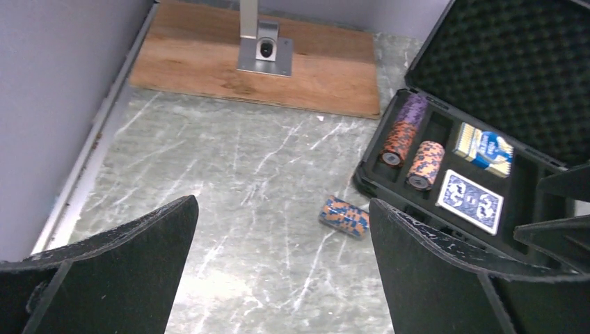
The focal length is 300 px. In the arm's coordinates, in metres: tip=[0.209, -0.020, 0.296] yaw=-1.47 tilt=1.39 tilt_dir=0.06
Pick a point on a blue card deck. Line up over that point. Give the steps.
Blue card deck: at (465, 198)
Spot straight below the gripper: (250, 283)
Gap right in the image: about 0.299 m
Gap up in the image: about 0.116 m
Image right, in the arm's axes = (cos(yaw), sin(yaw)) = (cos(-1.47), sin(-1.47)) = (0.101, -0.995)
Image up, in the arm's axes = (-sin(yaw), cos(yaw)) = (0.995, 0.101)
Move = gap right * image right + gap up * image up = 0.299 * (0.101, -0.995) + 0.116 * (0.995, 0.101) = (0.146, -0.286) m
New position = tip + move = (0.209, -0.020) + (0.146, -0.286) = (0.355, -0.306) m
Length of the move = sqrt(0.146^2 + (-0.286)^2) = 0.321 m
Lined up to begin with (within 0.02 m)? 0.321 >= 0.02, so no
